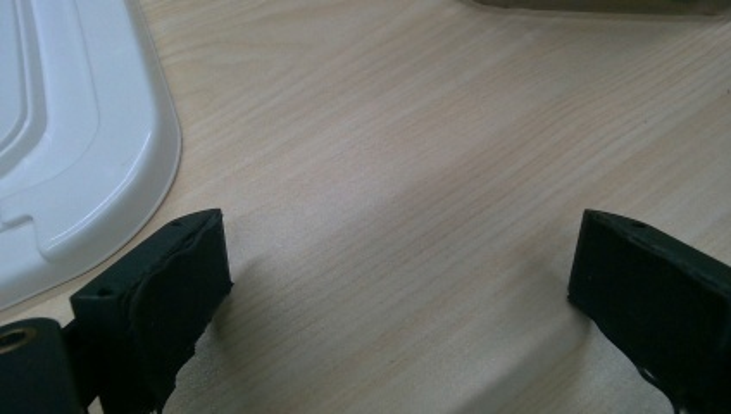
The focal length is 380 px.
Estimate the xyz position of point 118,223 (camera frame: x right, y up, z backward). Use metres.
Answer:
(-0.067, -0.004, -0.101)

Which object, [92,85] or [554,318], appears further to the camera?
[92,85]

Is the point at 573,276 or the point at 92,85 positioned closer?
the point at 573,276

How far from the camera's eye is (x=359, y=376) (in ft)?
0.300

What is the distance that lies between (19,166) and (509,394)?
5.96 inches

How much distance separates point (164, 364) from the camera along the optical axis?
6.5cm

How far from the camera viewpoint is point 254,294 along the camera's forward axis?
10.0 cm

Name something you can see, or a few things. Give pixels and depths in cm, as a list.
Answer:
- white lid [69, 163]: 11.1 cm

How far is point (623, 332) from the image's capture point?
75 millimetres

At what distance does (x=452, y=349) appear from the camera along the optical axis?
0.308 ft

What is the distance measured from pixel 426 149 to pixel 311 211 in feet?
0.138

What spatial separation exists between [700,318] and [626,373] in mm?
39

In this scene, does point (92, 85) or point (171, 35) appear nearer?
point (92, 85)

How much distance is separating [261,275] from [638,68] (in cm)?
14.9

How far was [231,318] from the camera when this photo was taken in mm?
98

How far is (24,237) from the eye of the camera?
0.094 m

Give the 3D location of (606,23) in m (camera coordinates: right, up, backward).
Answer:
(0.094, 0.072, -0.146)

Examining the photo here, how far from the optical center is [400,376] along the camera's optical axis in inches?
3.59
